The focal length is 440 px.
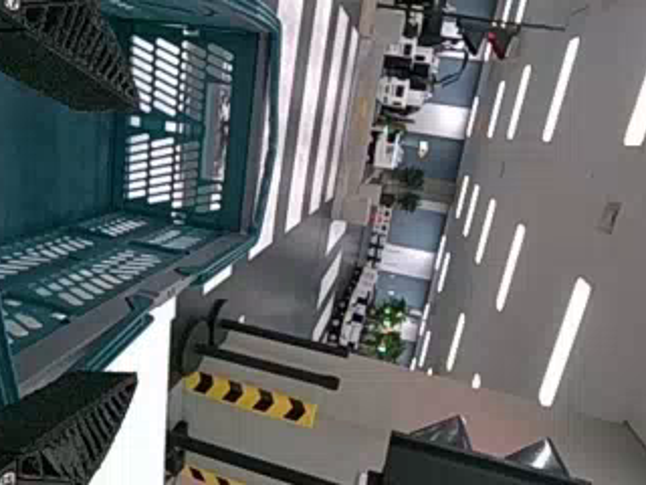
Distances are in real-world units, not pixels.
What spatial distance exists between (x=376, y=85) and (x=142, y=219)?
732.4 cm

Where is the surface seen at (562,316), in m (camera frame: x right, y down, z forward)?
(2.247, 0.694, 4.205)

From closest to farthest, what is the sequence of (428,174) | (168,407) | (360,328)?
(168,407)
(360,328)
(428,174)

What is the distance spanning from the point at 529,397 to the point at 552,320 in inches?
33.15

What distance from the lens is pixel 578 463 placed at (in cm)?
241.6

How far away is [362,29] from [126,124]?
6048 millimetres

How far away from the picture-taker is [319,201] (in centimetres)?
551.6

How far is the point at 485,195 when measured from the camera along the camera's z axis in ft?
30.352

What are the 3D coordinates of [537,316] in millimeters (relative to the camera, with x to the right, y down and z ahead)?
(2322, 798, 4830)

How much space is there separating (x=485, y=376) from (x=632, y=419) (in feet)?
11.659

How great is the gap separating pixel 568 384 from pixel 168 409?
3239mm

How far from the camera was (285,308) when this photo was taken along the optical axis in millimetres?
4858

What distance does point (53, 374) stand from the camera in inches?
7.64

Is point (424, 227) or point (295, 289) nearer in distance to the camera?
point (295, 289)

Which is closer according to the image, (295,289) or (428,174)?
(295,289)

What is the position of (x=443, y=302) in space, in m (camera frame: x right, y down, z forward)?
(3.065, 1.527, 11.373)

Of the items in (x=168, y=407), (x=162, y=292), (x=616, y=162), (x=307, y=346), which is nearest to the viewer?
(x=162, y=292)

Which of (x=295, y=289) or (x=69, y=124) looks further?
(x=295, y=289)

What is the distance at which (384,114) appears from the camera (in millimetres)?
9690

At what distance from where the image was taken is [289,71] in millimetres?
3304

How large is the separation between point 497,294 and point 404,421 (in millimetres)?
4677

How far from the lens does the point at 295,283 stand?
5171 millimetres

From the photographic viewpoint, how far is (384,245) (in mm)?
13980
